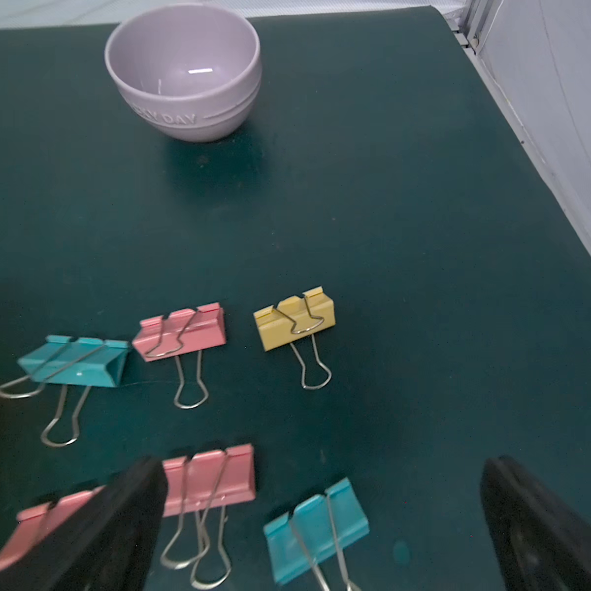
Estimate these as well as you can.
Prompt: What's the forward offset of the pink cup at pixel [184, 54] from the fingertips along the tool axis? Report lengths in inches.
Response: Approximately 11.5 inches.

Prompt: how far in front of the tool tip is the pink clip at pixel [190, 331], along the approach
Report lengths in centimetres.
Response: Approximately 11.7 centimetres.

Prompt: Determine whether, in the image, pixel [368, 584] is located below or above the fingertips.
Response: Below.

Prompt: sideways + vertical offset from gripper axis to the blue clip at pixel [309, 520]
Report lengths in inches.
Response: Left by 0.2 inches and down by 3.8 inches.

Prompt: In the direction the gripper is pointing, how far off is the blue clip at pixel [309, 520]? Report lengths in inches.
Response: Approximately 1.8 inches.

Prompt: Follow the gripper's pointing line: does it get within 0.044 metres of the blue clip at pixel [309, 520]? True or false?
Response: False.

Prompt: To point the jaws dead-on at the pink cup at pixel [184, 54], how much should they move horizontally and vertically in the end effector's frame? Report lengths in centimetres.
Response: Left by 12.2 centimetres and up by 13.1 centimetres.

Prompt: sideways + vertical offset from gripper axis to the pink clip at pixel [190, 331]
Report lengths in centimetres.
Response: Left by 8.3 centimetres and down by 3.1 centimetres.

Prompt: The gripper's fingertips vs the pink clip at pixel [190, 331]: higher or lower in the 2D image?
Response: Lower.

